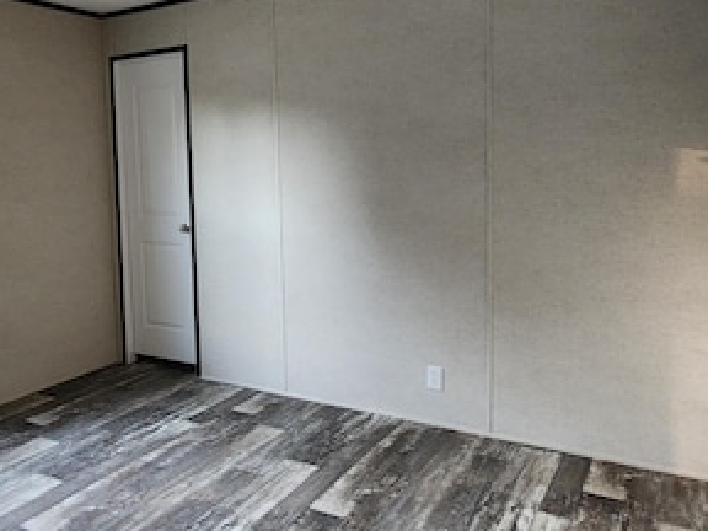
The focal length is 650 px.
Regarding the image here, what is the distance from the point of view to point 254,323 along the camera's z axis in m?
4.00

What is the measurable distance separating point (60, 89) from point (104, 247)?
111cm

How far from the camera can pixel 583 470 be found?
311cm

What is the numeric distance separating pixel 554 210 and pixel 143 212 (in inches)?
105

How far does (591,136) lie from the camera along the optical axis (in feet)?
9.84

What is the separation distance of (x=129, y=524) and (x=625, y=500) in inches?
79.0

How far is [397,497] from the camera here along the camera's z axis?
2.84 metres

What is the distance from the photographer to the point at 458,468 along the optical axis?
3099 mm

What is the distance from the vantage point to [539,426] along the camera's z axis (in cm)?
330

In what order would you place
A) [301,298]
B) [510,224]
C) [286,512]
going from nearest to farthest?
[286,512] < [510,224] < [301,298]

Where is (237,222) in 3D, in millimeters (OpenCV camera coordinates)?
(-745, -275, 3953)

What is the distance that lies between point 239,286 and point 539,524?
6.97 feet

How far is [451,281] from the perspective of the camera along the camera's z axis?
3.36m

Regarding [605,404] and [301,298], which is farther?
[301,298]

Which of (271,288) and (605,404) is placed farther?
(271,288)

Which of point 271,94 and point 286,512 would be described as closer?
point 286,512

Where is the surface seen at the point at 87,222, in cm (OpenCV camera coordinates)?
(-182, -30, 420)

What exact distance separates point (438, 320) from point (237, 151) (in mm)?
1549

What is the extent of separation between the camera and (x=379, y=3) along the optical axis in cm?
331

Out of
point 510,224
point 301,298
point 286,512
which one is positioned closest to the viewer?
point 286,512

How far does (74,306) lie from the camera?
416 centimetres

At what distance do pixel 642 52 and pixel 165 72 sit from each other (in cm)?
272

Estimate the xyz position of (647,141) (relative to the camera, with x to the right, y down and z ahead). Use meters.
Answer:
(1.21, -0.54, 2.91)
